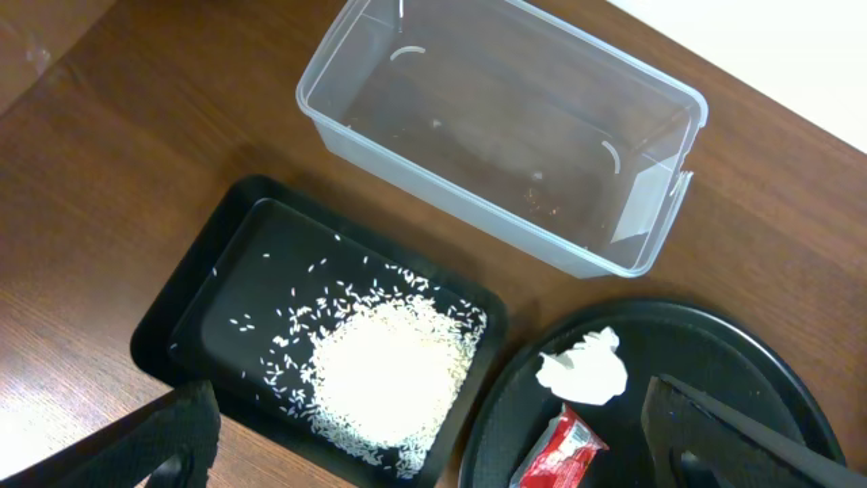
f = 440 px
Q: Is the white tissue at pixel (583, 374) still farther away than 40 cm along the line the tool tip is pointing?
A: no
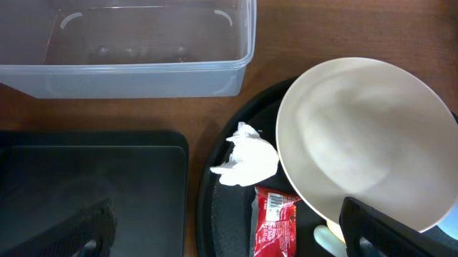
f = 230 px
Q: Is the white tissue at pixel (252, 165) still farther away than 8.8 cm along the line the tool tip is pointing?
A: yes
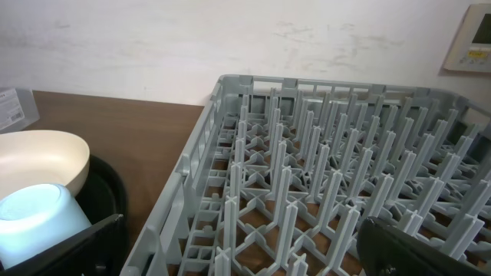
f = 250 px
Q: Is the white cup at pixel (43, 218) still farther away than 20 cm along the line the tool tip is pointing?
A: no
